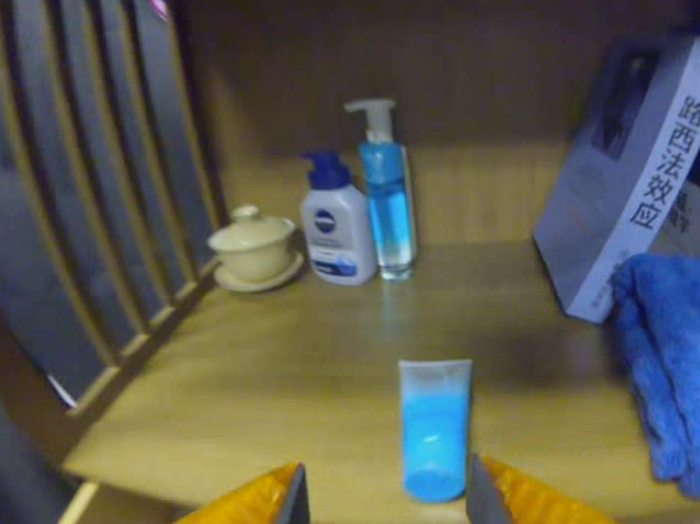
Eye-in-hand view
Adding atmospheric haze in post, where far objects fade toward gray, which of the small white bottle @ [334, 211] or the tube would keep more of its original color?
the tube
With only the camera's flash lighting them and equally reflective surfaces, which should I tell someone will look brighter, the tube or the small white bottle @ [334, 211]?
the tube
